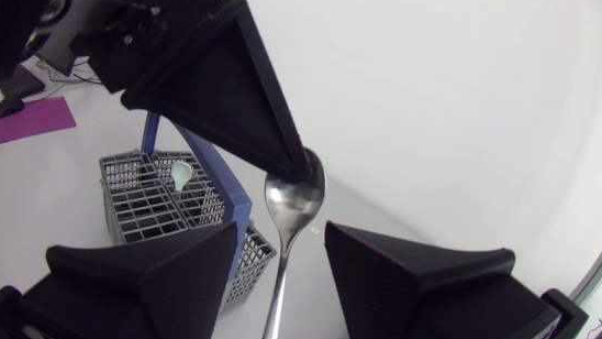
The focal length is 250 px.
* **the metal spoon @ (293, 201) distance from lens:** 4 inches.
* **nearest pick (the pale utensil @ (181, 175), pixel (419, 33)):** The pale utensil @ (181, 175).
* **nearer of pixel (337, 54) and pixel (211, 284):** Pixel (211, 284).
